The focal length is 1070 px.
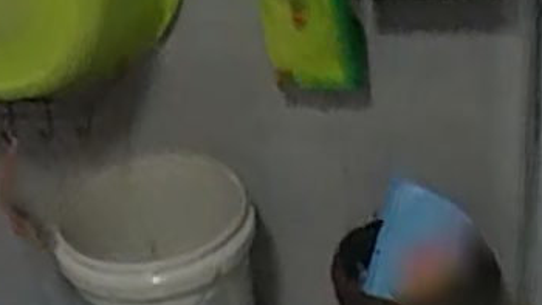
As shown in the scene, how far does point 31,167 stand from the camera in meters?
1.70

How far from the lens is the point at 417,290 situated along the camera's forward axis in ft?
6.59

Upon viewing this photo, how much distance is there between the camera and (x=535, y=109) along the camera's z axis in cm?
181.7

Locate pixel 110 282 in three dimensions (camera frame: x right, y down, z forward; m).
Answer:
(-0.257, 0.209, 1.733)

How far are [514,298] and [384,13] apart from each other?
571mm

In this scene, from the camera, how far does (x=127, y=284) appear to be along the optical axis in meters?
1.73

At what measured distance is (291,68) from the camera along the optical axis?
1708 mm

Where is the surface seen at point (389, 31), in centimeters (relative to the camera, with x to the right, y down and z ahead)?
(21.6, -22.1, 194.5)

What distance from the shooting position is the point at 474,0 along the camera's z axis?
5.709ft

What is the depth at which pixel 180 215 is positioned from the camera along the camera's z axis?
189.7 centimetres

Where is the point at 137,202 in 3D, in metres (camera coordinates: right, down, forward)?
(-0.237, 0.088, 1.915)

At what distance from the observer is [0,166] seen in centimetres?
172.4

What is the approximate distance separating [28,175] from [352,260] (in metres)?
0.53

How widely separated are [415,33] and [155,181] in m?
0.53

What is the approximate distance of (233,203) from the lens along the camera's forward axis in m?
1.85
